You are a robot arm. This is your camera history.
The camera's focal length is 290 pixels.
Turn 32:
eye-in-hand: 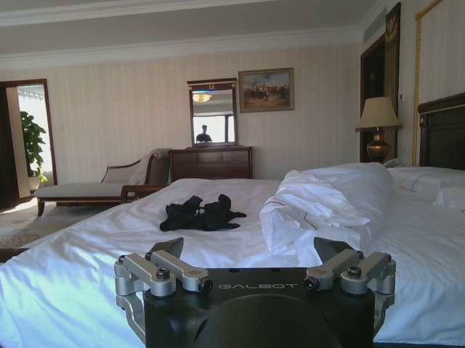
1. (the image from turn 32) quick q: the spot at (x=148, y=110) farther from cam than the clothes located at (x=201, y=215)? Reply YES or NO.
YES
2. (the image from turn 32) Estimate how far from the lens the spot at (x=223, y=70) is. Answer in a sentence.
Judging by eye, the spot at (x=223, y=70) is 413 cm from the camera.
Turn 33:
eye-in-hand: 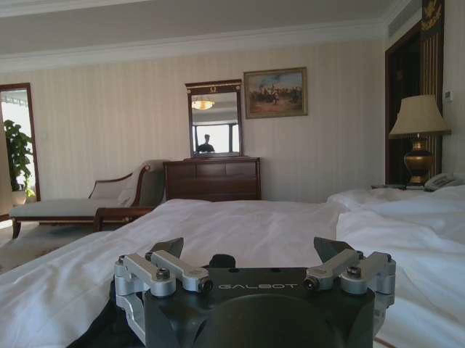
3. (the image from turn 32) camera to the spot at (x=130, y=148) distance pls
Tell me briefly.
The spot at (x=130, y=148) is at a depth of 440 cm.
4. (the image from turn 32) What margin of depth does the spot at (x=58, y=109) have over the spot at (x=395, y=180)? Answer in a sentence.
The range offset of the spot at (x=58, y=109) beyond the spot at (x=395, y=180) is 243 cm.
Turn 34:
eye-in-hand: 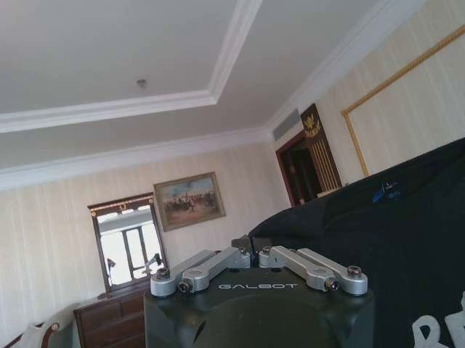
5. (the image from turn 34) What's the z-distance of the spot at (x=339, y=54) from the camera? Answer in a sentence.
The distance between the lens and the spot at (x=339, y=54) is 247 cm.
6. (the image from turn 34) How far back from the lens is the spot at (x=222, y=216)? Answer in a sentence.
The camera is separated from the spot at (x=222, y=216) by 360 cm.
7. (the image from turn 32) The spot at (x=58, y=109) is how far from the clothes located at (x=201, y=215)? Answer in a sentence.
In the real scene, the clothes located at (x=201, y=215) and the spot at (x=58, y=109) are separated by 439 cm, point to point.
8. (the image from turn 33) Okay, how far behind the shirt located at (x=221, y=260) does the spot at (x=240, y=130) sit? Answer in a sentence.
The distance from the camera to the spot at (x=240, y=130) minus the distance to the shirt located at (x=221, y=260) comes out to 303 cm.
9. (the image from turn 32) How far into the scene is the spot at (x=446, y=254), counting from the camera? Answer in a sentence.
In camera coordinates, the spot at (x=446, y=254) has a depth of 80 cm.
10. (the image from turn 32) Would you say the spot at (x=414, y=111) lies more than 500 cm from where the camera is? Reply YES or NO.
NO
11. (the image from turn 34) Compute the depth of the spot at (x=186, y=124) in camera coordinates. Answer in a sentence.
The estimated depth of the spot at (x=186, y=124) from the camera is 320 cm.
